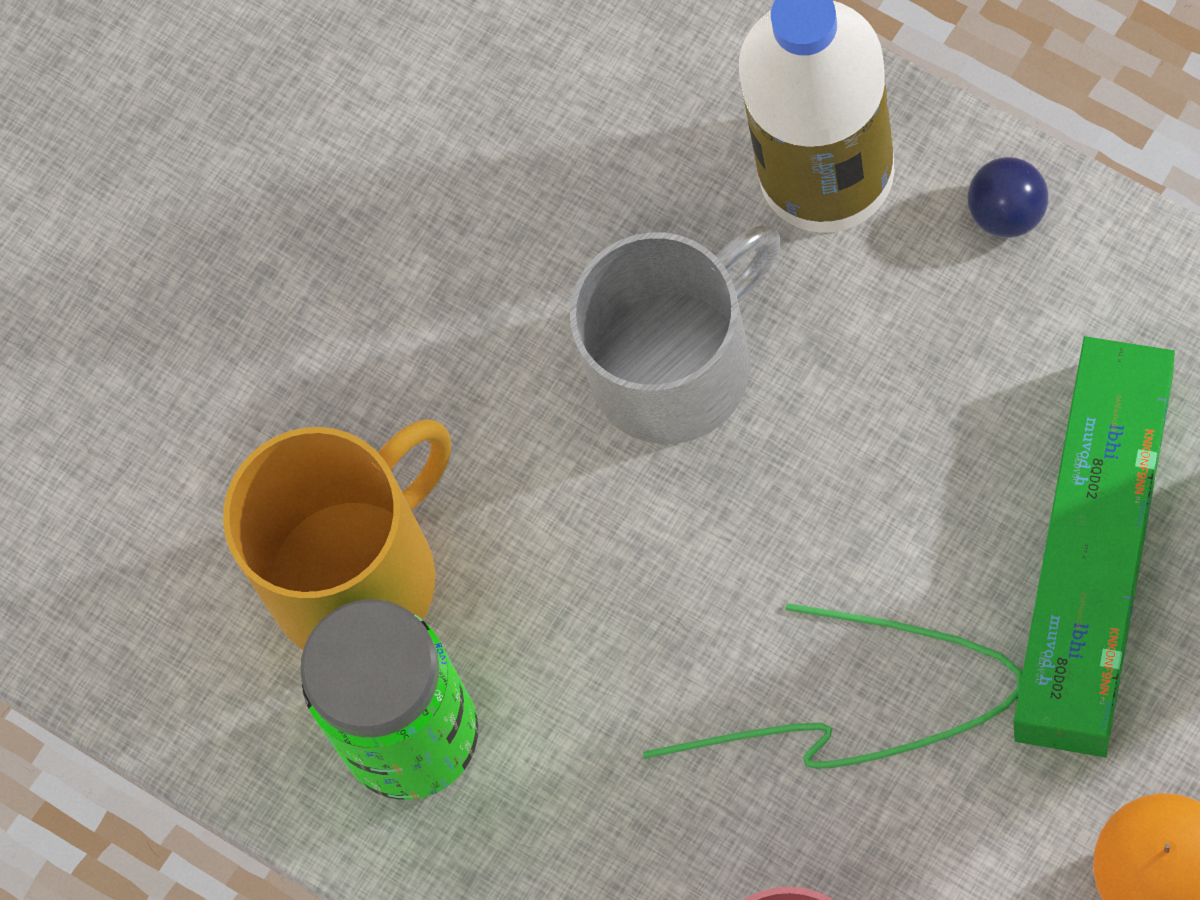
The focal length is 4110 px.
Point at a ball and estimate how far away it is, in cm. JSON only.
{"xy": [1008, 197], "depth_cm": 200.3}
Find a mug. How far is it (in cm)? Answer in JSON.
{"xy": [333, 523], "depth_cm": 202.5}
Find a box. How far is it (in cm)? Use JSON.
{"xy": [1094, 547], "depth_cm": 194.3}
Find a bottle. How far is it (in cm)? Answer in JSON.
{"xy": [818, 114], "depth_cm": 191.9}
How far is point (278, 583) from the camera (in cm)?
201.8
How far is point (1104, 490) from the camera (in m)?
1.951
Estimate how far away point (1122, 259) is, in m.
2.028
